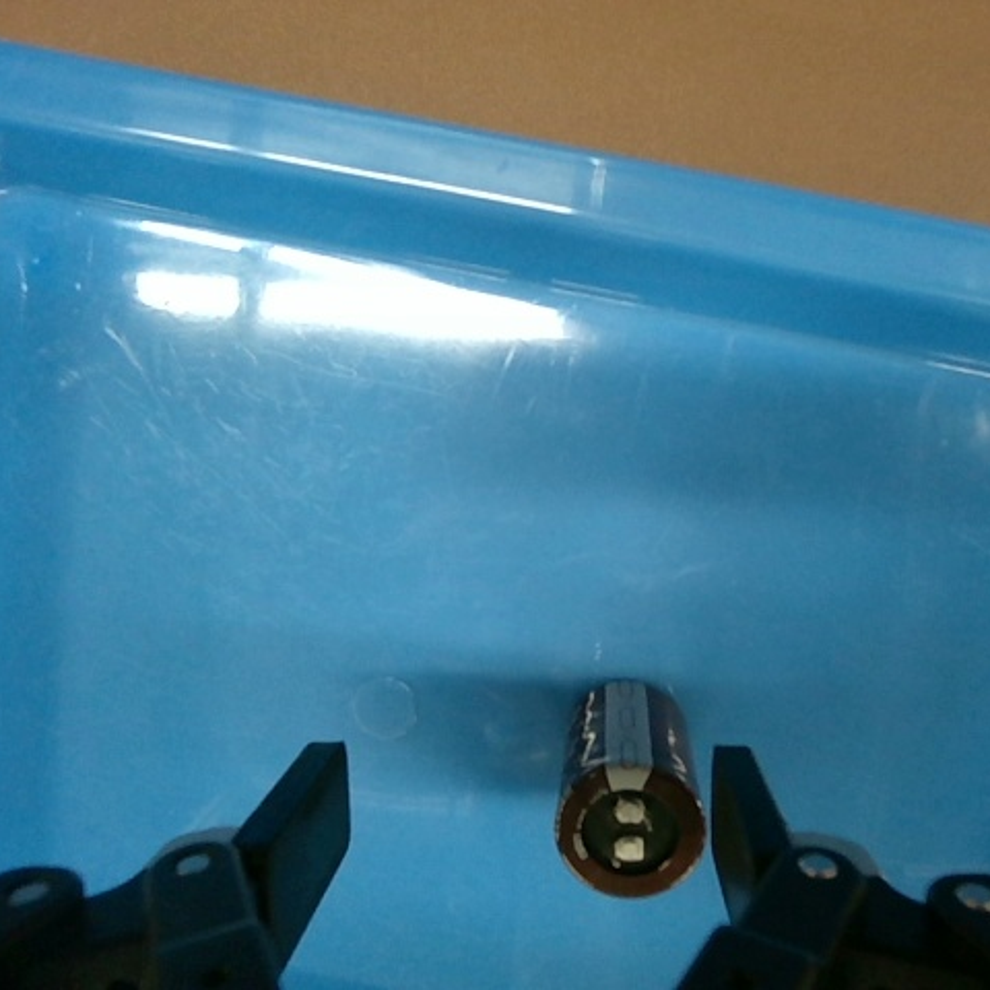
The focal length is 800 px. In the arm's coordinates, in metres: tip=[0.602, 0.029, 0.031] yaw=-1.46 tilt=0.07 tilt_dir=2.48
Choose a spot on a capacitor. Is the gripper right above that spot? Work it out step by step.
Capacitor: pixel (628, 826)
Spot straight below the gripper: (543, 735)
Gap right in the picture ≈ 0.021 m
Gap up in the picture ≈ 0.004 m
Picture right, in the arm's axes = (cos(yaw), sin(yaw)) = (cos(-1.46), sin(-1.46)) = (0.111, -0.994)
Picture up, in the arm's axes = (-sin(yaw), cos(yaw)) = (0.994, 0.111)
Move = gap right × picture right + gap up × picture up = 0.021 × (0.111, -0.994) + 0.004 × (0.994, 0.111) = (0.006, -0.020) m
Target = tip + move = (0.602, 0.029) + (0.006, -0.020) = (0.608, 0.009) m
Length of the move = √(0.006² + (-0.020)²) = 0.021 m
Lined up (within 0.02 m)? 0.021 ≥ 0.02, so no
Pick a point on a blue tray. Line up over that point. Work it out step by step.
Blue tray: pixel (372, 432)
Spot straight below the gripper: (543, 735)
Gap right in the picture ≈ -0.038 m
Gap up in the picture ≈ 0.076 m
Picture right, in the arm's axes = (cos(yaw), sin(yaw)) = (cos(-1.46), sin(-1.46)) = (0.111, -0.994)
Picture up, in the arm's axes = (-sin(yaw), cos(yaw)) = (0.994, 0.111)
Move = gap right × picture right + gap up × picture up = -0.038 × (0.111, -0.994) + 0.076 × (0.994, 0.111) = (0.071, 0.046) m
Target = tip + move = (0.602, 0.029) + (0.071, 0.046) = (0.673, 0.075) m
Length of the move = √(0.071² + 0.046²) = 0.085 m
Lined up before the move (within 0.02 m)? 0.085 ≥ 0.02, so no
